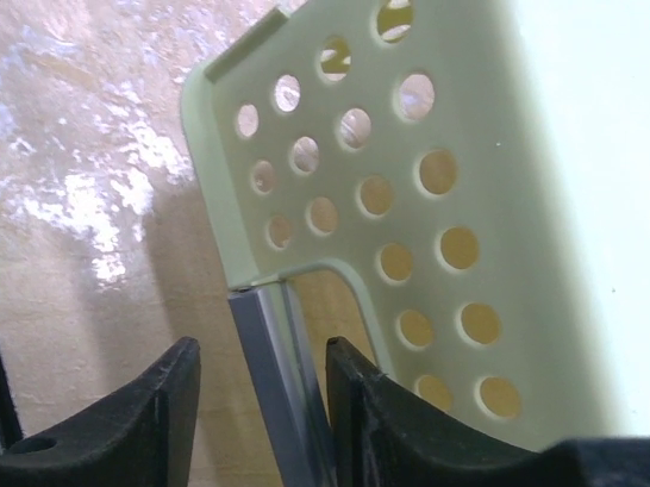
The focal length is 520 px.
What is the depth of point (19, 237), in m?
0.187
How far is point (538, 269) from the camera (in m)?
0.094
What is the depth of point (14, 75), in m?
0.192
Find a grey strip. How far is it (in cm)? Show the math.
Pixel: (277, 405)
Opposite edges: (269, 437), (326, 420)
Apparent size = sqrt((326 - 269)^2 + (437 - 420)^2) = 59 px
Physical size: about 1.5 cm
Distance = focal length * physical size / apparent size = 520 * 1.5 / 59 = 13.2 cm
